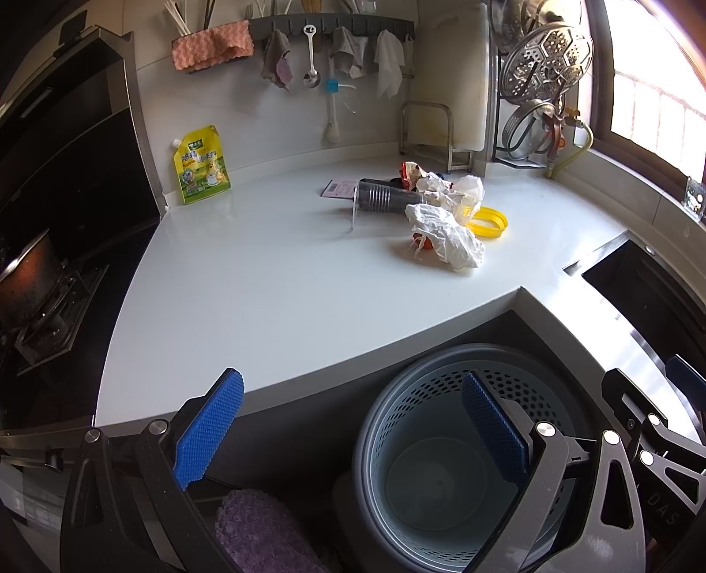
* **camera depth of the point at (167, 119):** 42.9cm
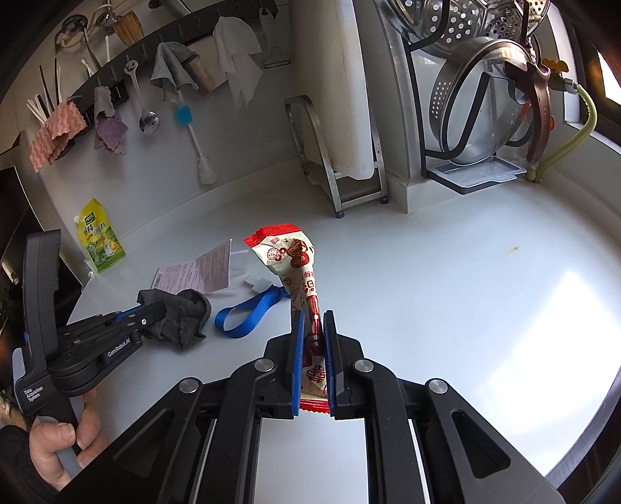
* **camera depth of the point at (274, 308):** 23.3cm
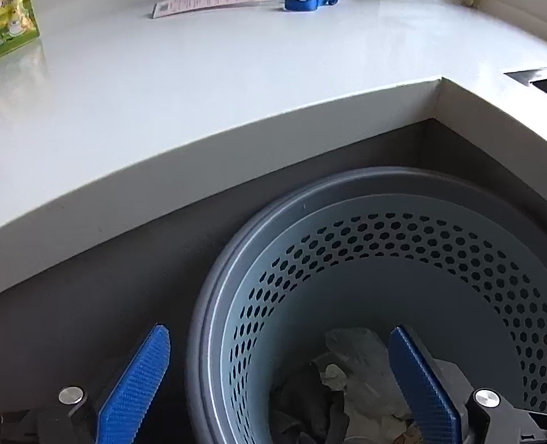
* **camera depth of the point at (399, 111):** 22.3cm
